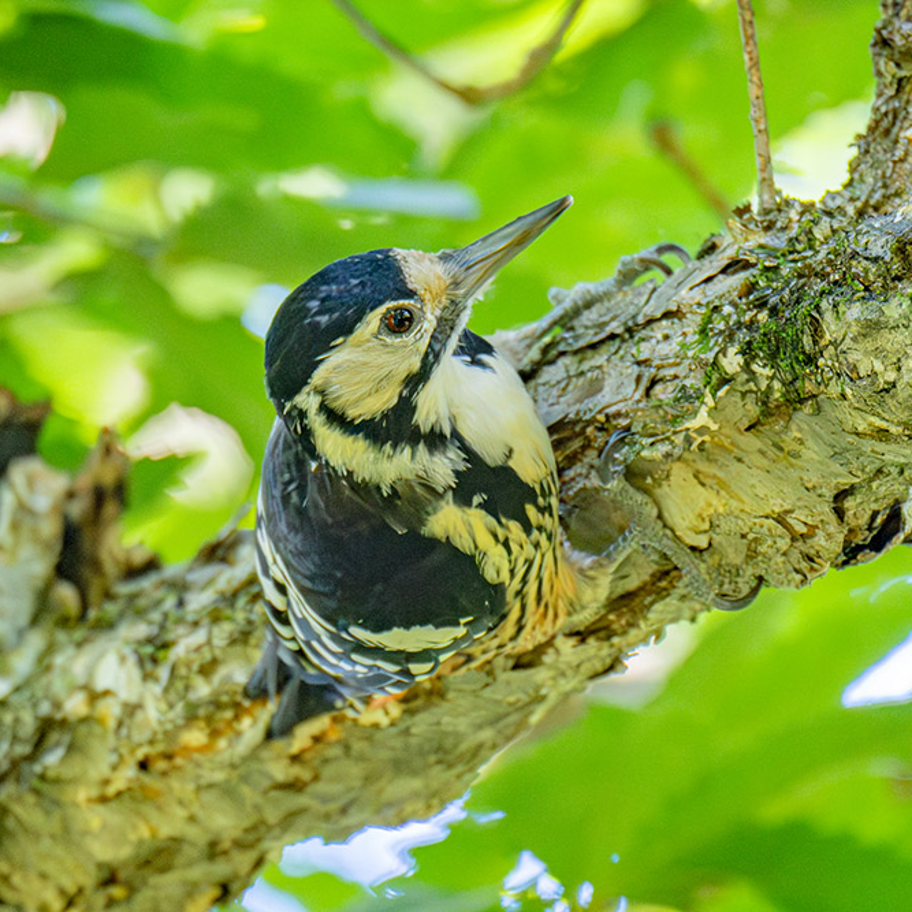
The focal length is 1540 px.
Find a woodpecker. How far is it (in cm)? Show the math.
Location: (402, 484)
Edge pixels: (386, 693), (419, 250)
Span in pixels = sqrt((419 - 386)^2 + (693 - 250)^2) = 444 px
Physical span: about 8.6 cm
Distance from the camera = focal length * physical span / span in pixels = 1540 * 8.6 / 444 = 29.8 cm
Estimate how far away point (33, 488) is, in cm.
38.1
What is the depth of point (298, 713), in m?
0.332
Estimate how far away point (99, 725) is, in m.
0.347
